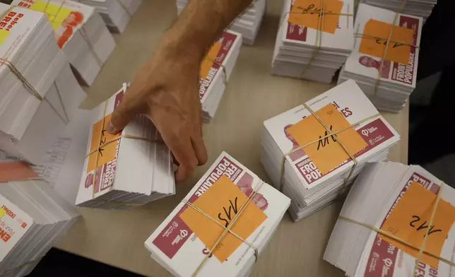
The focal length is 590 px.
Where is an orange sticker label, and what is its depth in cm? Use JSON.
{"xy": [224, 214], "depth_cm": 75.1}
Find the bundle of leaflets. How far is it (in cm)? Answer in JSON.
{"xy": [321, 149], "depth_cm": 78.8}
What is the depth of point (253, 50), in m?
1.022
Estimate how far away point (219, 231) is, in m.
0.741
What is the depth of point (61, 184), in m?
0.882
